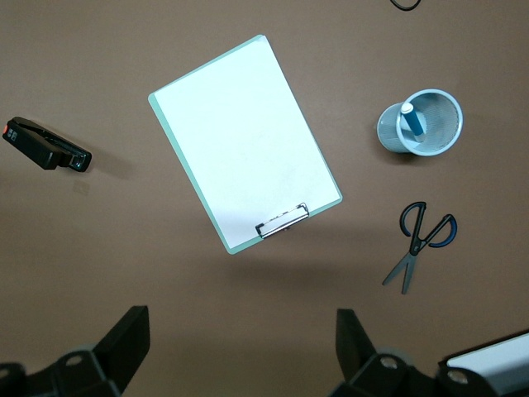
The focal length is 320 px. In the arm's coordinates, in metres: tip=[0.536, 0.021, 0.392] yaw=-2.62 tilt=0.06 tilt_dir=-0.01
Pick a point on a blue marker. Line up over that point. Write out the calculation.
Blue marker: pixel (412, 121)
Where the gripper would land: (270, 215)
Error right in the picture ≈ 0.205 m
Error up in the picture ≈ 0.144 m
Picture right, in the arm's axes = (cos(yaw), sin(yaw)) = (cos(-2.62), sin(-2.62)) = (-0.867, -0.498)
Picture up, in the arm's axes = (-sin(yaw), cos(yaw)) = (0.498, -0.867)
Move = error right × picture right + error up × picture up = 0.205 × (-0.867, -0.498) + 0.144 × (0.498, -0.867) = (-0.106, -0.227) m
New position = tip + move = (0.536, 0.021) + (-0.106, -0.227) = (0.430, -0.206) m
Length of the move = √((-0.106)² + (-0.227)²) = 0.251 m
Lined up already (within 0.02 m)? 0.251 ≥ 0.02, so no
